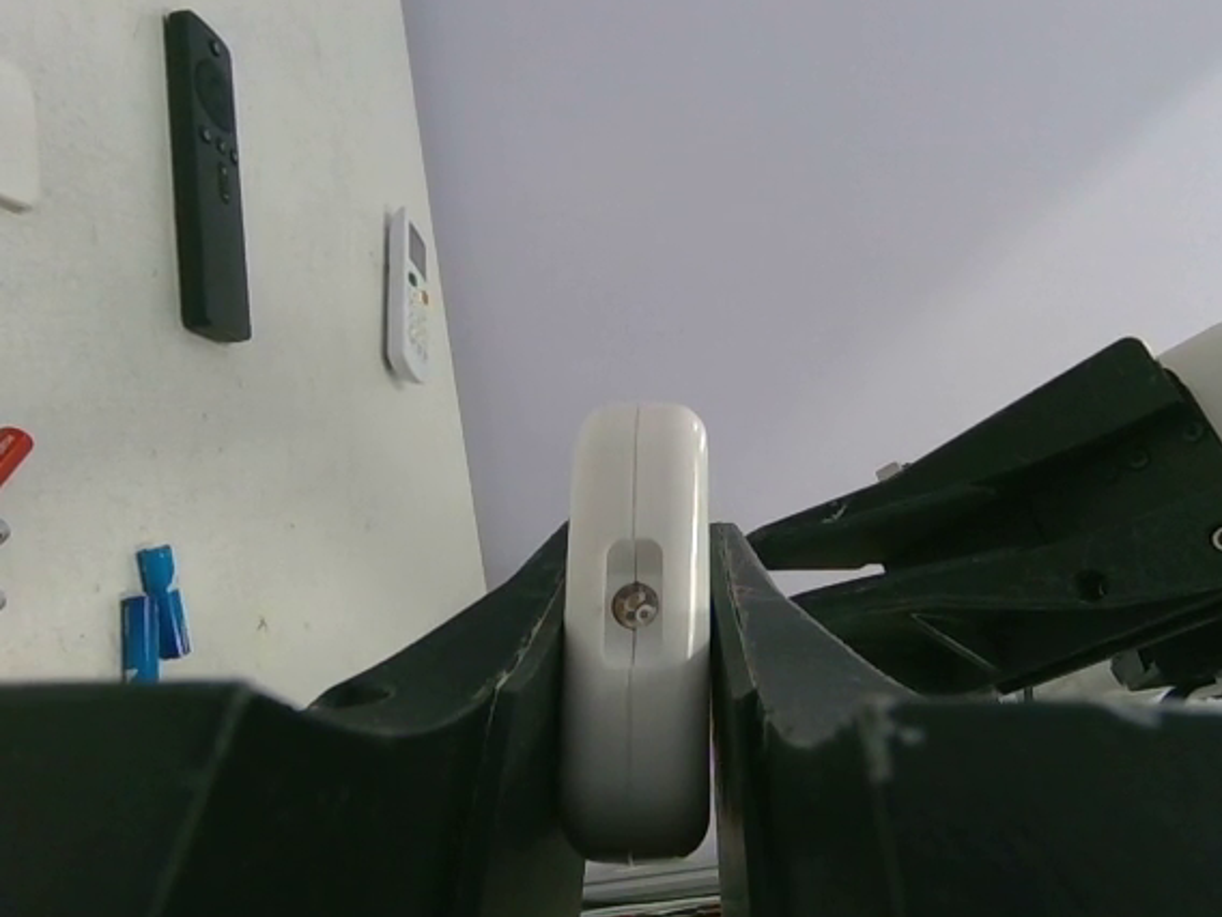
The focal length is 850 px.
**Hooking the remote control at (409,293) and towing it leftward across the picture would take it which way, away from the centre or toward the centre? Answer in JSON.**
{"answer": "away from the centre"}

**For a grab at the centre of this view, which way should the robot correct to get the remote control, left or right? Answer in JSON.**
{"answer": "left"}

